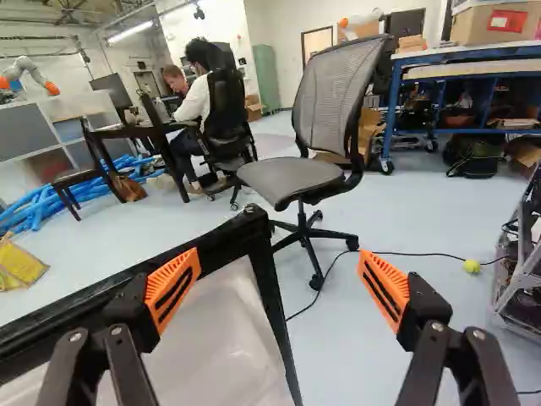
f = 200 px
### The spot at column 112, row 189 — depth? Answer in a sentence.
Seen from the camera, the spot at column 112, row 189 lies at a depth of 229 cm.

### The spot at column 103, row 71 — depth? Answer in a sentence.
Seen from the camera, the spot at column 103, row 71 lies at a depth of 579 cm.

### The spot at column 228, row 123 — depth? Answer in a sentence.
Seen from the camera, the spot at column 228, row 123 lies at a depth of 164 cm.

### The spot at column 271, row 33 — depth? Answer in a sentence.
Seen from the camera, the spot at column 271, row 33 lies at a depth of 581 cm.

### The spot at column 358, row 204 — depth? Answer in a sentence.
Seen from the camera, the spot at column 358, row 204 lies at a depth of 168 cm.

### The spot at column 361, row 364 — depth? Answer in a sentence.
Seen from the camera, the spot at column 361, row 364 lies at a depth of 75 cm.

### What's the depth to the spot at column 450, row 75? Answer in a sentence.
The photo places the spot at column 450, row 75 at a depth of 157 cm.

